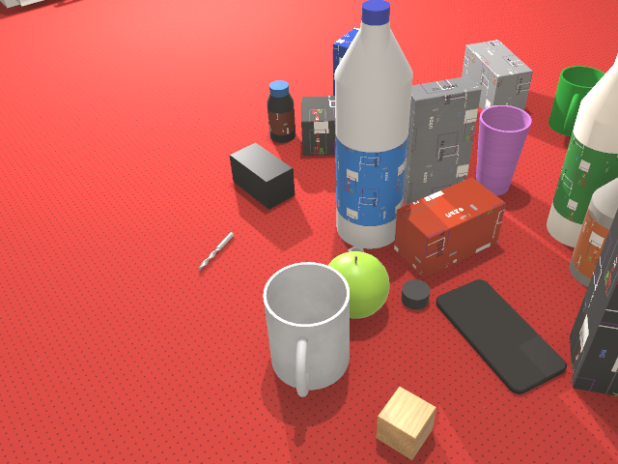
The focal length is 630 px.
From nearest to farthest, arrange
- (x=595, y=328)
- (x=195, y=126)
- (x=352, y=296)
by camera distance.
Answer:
(x=595, y=328), (x=352, y=296), (x=195, y=126)

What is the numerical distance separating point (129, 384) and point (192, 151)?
44.2 cm

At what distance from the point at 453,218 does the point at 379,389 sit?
0.23 meters

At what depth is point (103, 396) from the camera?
685mm

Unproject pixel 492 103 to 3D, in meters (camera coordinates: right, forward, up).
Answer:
(0.302, 1.039, 0.210)

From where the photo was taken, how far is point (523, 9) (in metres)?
1.37

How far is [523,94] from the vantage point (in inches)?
40.96

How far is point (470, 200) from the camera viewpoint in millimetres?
797

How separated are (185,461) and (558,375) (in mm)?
401

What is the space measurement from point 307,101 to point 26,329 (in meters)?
0.53

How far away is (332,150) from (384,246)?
0.22m

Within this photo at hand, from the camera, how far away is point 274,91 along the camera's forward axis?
975 millimetres

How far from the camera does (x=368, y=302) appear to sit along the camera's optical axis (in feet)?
2.33

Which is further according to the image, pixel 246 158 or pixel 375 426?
pixel 246 158

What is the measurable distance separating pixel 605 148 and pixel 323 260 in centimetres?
36.2

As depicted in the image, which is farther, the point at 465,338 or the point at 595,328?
the point at 465,338

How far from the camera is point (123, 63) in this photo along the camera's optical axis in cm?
125.8

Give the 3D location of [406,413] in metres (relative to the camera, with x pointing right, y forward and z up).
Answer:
(0.093, 0.609, -0.174)

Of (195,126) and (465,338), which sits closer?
(465,338)

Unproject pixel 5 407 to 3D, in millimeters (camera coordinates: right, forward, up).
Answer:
(-326, 680, -188)

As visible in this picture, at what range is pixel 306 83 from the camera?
1170 millimetres

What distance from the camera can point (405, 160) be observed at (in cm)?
77.5

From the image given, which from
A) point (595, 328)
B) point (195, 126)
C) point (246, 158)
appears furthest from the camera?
point (195, 126)
